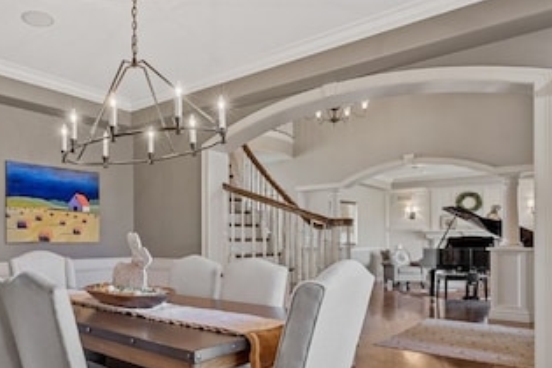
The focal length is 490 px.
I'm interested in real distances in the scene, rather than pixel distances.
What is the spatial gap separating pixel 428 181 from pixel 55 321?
12.4 m

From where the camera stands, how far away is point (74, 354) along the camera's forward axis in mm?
1596

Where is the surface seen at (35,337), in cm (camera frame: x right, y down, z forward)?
(-91, 58, 167)

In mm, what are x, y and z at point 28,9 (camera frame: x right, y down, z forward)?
(-1618, -1138, 3103)

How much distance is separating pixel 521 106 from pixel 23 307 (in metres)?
7.56

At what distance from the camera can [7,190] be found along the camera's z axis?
427 centimetres

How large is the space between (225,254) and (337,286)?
3.37 meters

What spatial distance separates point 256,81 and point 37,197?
2.36m

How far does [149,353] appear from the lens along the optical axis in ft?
5.90

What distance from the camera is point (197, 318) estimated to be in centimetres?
224

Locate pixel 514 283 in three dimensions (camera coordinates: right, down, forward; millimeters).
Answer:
(3056, 1372, 7211)

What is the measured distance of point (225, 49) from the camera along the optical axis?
4.05m

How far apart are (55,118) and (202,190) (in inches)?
66.5

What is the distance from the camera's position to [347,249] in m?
6.92

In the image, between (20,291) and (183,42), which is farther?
(183,42)

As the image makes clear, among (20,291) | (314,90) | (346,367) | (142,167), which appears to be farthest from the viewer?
(142,167)

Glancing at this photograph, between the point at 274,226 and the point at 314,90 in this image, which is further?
the point at 274,226

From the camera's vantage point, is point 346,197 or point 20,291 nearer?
point 20,291

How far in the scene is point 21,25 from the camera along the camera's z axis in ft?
10.9

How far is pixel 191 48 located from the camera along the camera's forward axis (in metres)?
3.96

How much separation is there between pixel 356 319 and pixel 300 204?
788 centimetres

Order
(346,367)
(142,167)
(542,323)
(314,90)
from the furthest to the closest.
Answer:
(142,167)
(314,90)
(542,323)
(346,367)

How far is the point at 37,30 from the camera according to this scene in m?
3.42
